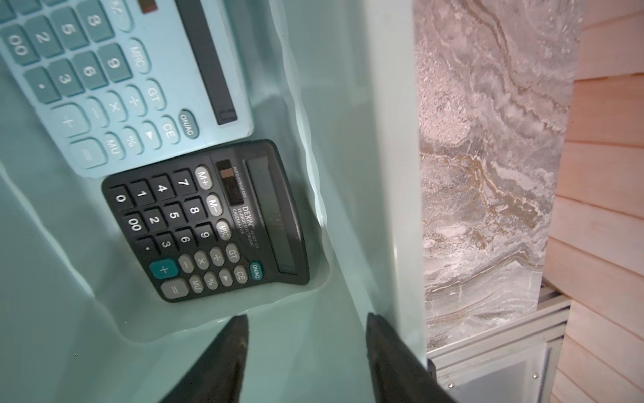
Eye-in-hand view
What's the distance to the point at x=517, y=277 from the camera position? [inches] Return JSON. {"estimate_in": 12.0}
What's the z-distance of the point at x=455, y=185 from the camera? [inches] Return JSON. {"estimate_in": 9.5}
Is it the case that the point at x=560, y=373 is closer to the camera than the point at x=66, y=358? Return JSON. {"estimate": false}
